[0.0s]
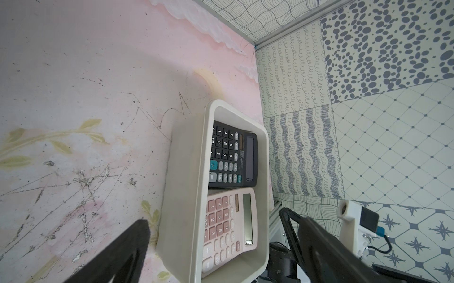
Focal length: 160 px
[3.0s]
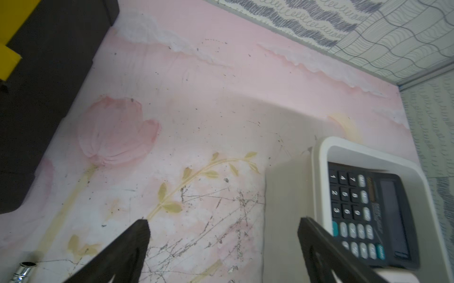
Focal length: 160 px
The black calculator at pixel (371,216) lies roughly twenty-six centimetres from the fingertips.
